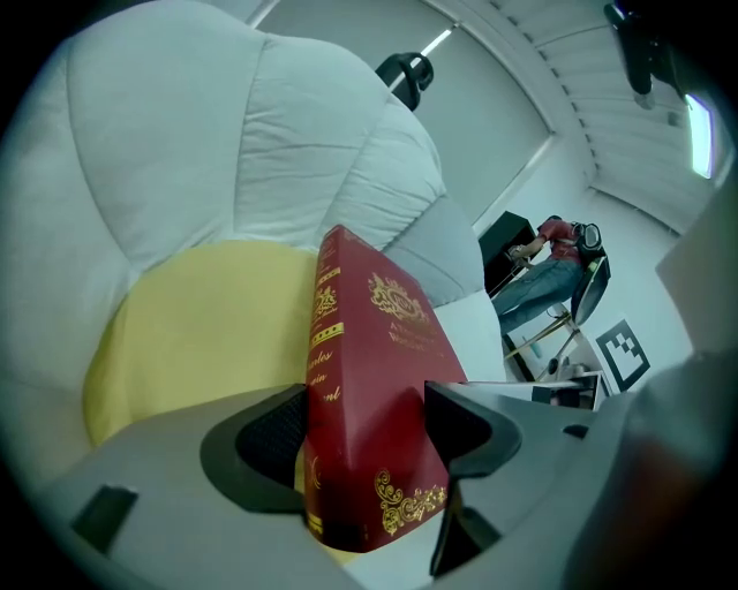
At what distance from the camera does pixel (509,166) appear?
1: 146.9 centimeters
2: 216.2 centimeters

1

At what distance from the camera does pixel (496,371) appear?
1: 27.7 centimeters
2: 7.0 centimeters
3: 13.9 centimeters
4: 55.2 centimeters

1

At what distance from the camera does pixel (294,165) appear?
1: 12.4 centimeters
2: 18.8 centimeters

2

